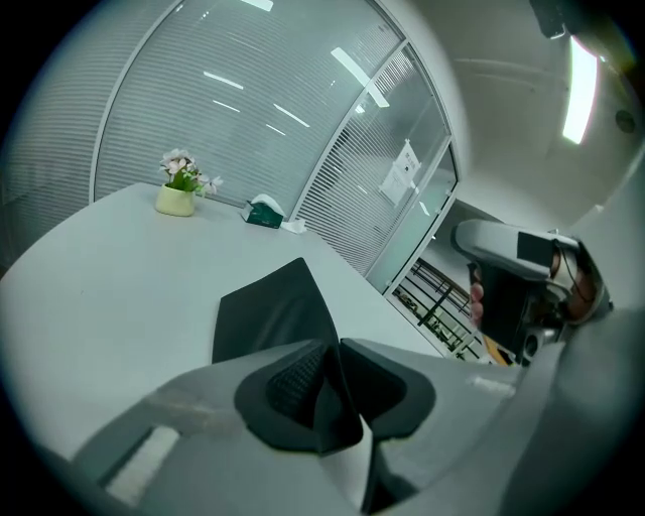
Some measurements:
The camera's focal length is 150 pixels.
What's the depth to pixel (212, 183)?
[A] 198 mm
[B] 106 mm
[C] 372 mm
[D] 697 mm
C
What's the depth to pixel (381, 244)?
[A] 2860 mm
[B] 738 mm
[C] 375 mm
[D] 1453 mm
D
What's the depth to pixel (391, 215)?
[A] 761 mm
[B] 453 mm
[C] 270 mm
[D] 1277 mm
D
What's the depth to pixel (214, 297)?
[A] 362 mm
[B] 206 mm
B
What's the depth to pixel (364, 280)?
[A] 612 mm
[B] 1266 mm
A
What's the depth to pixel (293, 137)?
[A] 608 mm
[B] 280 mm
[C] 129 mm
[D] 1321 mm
A
